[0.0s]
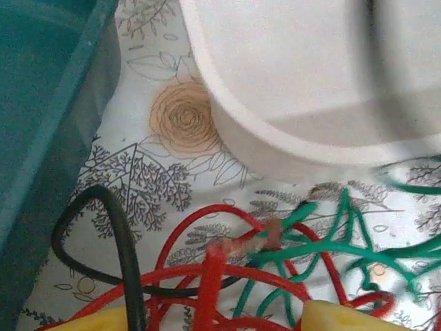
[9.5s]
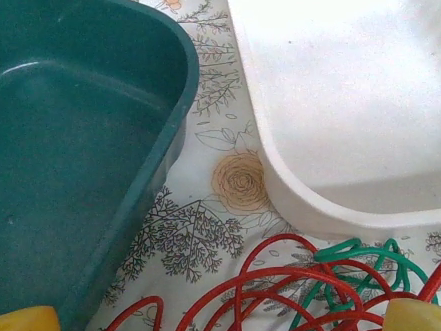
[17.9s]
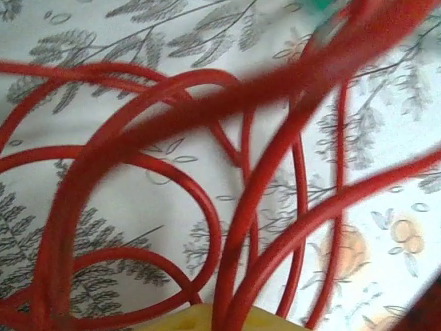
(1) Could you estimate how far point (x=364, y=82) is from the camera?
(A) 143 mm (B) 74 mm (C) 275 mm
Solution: (A) 143 mm
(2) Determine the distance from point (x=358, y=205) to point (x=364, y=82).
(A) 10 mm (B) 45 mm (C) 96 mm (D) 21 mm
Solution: (B) 45 mm
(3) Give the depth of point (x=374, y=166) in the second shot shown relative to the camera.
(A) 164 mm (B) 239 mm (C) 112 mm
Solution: (B) 239 mm
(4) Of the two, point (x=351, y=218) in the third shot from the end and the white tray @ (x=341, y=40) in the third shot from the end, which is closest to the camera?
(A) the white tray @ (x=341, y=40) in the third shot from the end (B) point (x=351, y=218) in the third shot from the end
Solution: (B) point (x=351, y=218) in the third shot from the end
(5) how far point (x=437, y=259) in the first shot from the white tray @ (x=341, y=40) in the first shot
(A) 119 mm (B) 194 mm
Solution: (A) 119 mm
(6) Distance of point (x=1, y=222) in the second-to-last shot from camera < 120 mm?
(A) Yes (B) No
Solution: (B) No
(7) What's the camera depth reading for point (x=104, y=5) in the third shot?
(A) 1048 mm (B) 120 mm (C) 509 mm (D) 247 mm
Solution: (B) 120 mm
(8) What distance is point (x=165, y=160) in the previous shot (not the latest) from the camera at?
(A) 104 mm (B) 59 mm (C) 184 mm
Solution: (C) 184 mm
